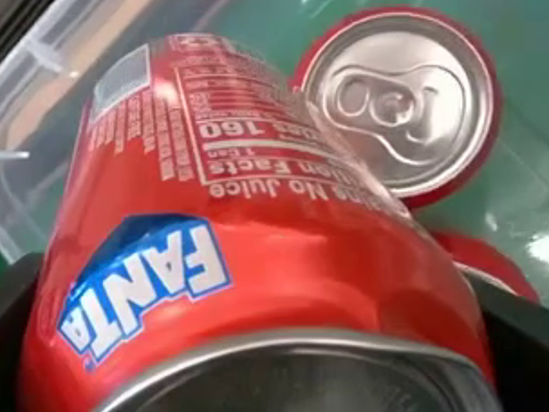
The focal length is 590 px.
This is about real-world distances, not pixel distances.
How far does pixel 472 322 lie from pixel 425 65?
0.390ft

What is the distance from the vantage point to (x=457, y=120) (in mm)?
176

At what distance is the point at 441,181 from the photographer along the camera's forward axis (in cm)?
17.5

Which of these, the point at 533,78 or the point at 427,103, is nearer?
the point at 427,103

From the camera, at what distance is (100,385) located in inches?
2.38

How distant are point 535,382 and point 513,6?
25.0cm

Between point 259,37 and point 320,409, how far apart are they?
0.865ft

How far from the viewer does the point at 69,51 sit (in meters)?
0.18

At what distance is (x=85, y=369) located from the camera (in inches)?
2.44

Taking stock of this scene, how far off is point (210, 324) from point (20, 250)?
0.14 meters

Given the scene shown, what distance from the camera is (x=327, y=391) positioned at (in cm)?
6.5

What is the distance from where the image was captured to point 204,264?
2.46 inches

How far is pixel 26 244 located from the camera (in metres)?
0.18

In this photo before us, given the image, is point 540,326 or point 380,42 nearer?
point 540,326

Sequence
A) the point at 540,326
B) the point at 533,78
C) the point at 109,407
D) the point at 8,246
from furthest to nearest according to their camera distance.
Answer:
the point at 533,78, the point at 8,246, the point at 540,326, the point at 109,407

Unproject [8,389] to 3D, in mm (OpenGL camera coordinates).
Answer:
(-35, -25, -75)

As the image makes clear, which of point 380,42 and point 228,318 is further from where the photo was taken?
point 380,42

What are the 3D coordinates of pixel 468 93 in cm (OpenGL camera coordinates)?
(5.5, 3.3, -17.6)

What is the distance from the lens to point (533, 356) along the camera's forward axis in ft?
0.26

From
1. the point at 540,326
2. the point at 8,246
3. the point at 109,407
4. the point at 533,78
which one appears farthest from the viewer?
the point at 533,78

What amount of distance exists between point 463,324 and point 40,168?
15.8 centimetres

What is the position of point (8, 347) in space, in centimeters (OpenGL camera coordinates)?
(-3.6, -1.9, -7.4)
